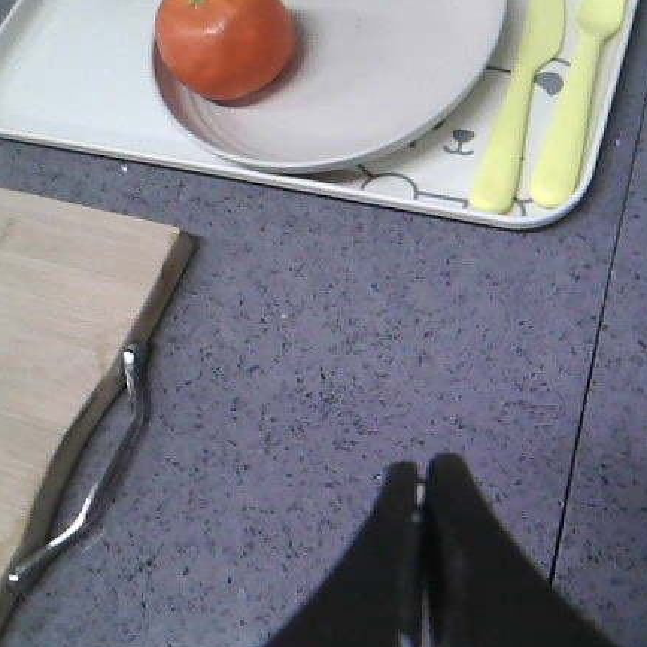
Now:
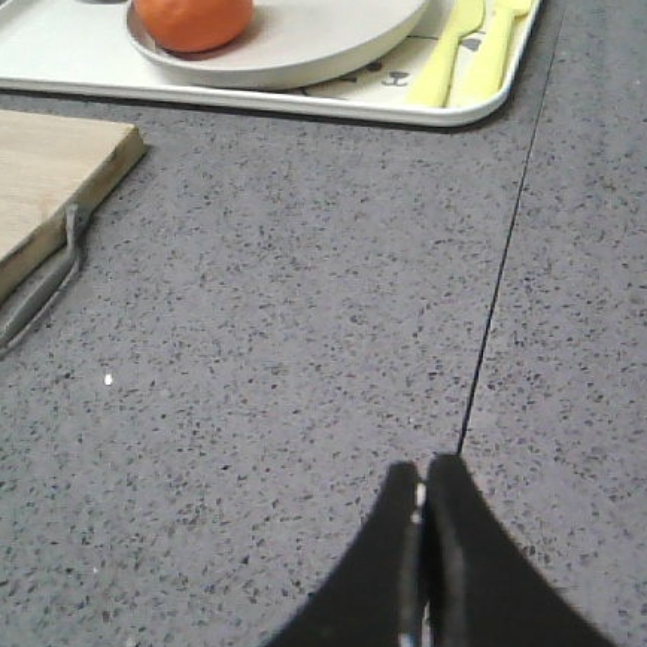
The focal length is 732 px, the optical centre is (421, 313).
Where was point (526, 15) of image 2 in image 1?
[617, 35]
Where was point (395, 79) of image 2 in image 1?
[459, 143]
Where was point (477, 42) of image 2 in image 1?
[556, 79]
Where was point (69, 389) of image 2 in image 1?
[152, 580]
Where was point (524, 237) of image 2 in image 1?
[602, 404]
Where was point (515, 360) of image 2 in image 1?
[588, 582]
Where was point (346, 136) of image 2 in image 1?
[406, 231]
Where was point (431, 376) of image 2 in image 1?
hidden
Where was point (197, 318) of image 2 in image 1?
[265, 495]
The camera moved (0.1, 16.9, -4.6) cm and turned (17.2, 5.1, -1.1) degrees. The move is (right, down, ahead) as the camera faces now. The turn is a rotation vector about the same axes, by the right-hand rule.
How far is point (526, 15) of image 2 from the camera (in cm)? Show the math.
In image 1: (617, 35)
Lens distortion: small
Corrected for the turn = (617, 35) rotated by (-17.2, -5.1, 1.1) degrees = (541, 273)
Parallax in y = 273 - 15 = 258 px
Pixels from centre = 273 - 313 = -40 px
Depth = (focal length * move down - pixels from centre * move ahead) / parallax = (732 * 16.9 - (-40) * (-4.6)) / 258 = (12370.8 - 184) / 258 = 12186.8 / 258 = 47.2 cm
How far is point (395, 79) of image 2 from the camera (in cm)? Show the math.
In image 1: (459, 143)
Lens distortion: small
Corrected for the turn = (459, 143) rotated by (-17.2, -5.1, 1.1) degrees = (394, 366)
Parallax in y = 366 - 79 = 287 px
Pixels from centre = 366 - 313 = 53 px
Depth = (focal length * move down - pixels from centre * move ahead) / parallax = (732 * 16.9 - 53 * (-4.6)) / 287 = (12370.8 - (-243.8)) / 287 = 12614.6 / 287 = 44.0 cm
